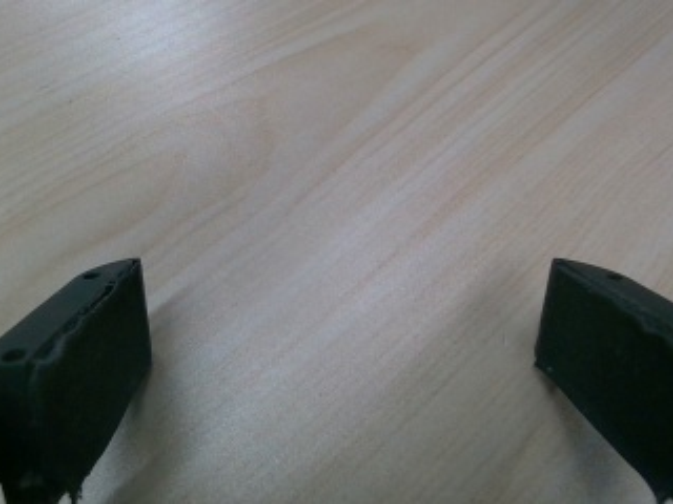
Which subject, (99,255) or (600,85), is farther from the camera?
(600,85)

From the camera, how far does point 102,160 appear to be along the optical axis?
0.12m

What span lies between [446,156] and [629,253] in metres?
0.05

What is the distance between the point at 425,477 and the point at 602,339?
0.145 ft

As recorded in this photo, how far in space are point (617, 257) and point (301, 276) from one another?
0.08 m

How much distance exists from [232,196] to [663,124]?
130 mm

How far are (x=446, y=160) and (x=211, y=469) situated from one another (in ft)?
0.33

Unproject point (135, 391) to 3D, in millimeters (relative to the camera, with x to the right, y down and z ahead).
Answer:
(-41, 29, 90)

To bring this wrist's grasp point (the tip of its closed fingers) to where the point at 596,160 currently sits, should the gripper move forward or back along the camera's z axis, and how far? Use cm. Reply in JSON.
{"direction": "forward", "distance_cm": 2.3}

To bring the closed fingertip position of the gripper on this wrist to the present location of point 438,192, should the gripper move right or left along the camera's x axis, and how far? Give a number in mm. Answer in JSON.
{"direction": "right", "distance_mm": 28}

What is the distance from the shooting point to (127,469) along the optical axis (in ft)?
0.29

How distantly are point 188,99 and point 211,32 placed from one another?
3.2cm

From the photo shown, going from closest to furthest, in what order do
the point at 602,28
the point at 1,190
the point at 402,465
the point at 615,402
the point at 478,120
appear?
the point at 615,402, the point at 402,465, the point at 1,190, the point at 478,120, the point at 602,28

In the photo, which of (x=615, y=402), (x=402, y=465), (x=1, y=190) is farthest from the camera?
(x=1, y=190)

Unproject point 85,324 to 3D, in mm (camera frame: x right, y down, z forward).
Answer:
(-38, 11, 65)

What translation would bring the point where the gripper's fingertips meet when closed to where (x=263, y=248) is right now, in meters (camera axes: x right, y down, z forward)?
(-0.018, -0.008, 0.001)

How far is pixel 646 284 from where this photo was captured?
119 millimetres

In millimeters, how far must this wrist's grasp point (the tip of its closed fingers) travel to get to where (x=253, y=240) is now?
24

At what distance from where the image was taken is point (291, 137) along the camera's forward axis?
0.435 ft

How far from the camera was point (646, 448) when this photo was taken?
0.07 meters

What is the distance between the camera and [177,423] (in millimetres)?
94

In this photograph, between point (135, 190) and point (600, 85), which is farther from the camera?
point (600, 85)

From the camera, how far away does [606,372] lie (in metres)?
0.08

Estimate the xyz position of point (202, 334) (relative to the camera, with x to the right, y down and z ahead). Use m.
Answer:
(-0.031, 0.019, 0.104)

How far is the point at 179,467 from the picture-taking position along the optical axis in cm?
9.1

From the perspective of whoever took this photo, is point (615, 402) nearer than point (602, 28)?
Yes

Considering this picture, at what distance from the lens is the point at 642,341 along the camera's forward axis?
0.07 metres
